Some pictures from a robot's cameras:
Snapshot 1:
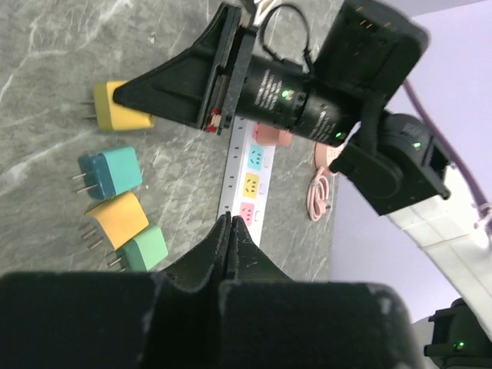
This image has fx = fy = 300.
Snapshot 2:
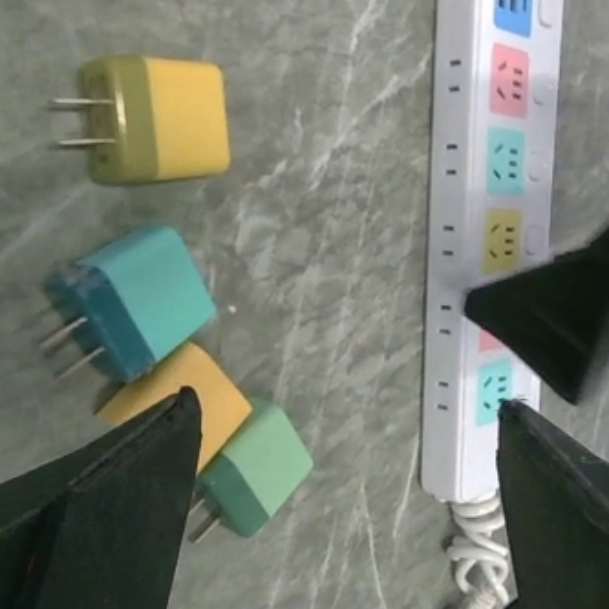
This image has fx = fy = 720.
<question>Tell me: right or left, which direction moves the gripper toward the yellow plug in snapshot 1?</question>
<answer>Left.</answer>
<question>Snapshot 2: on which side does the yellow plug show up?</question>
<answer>Left.</answer>
